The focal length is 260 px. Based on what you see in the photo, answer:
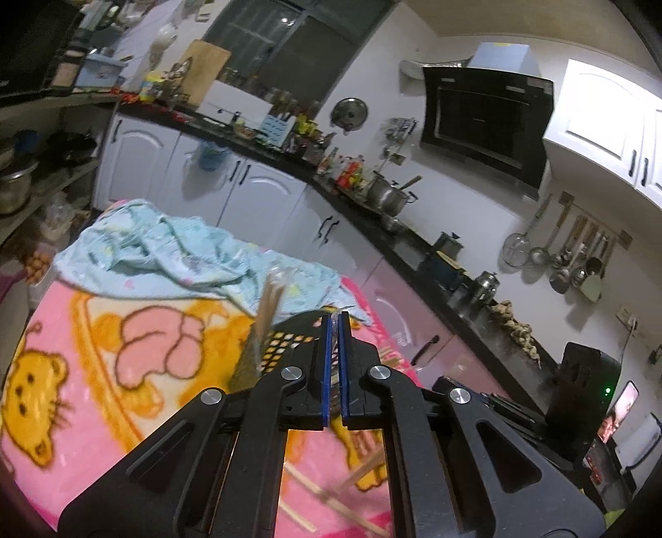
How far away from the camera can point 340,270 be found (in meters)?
1.080

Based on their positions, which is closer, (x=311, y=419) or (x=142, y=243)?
(x=311, y=419)

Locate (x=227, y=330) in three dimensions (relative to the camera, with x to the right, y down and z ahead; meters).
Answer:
(-0.180, 0.116, 0.409)

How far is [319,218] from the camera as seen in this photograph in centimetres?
132.0

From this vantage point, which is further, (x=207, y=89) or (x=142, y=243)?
(x=207, y=89)

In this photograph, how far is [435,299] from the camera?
67.9 cm

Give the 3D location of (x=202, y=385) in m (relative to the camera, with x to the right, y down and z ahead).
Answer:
(-0.178, 0.170, 0.293)

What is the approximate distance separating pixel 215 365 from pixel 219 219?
4.119 feet

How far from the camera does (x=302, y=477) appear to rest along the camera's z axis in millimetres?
242

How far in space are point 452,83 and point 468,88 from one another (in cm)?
11.6

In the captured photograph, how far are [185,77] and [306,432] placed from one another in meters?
1.932

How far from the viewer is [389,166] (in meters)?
1.800

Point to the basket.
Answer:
(273, 352)

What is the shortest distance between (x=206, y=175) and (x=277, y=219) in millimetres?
525

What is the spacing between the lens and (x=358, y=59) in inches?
62.55

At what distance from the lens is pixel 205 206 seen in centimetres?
132.7

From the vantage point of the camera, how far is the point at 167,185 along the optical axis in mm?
1154

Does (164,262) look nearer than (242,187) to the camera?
Yes
